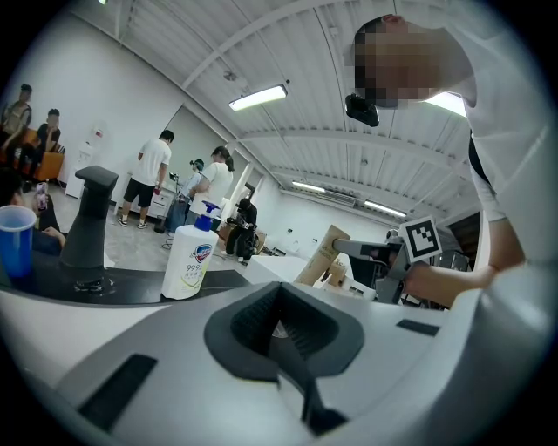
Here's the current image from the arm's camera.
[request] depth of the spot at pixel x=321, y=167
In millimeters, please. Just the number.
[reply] 3352
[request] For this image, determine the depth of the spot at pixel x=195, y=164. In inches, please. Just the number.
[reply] 81.8
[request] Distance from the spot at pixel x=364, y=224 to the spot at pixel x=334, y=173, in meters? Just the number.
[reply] 1.882
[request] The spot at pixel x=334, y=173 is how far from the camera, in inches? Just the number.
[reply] 131.5
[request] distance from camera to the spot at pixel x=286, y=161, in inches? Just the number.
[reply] 151.4
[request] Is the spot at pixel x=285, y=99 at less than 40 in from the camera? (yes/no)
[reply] No
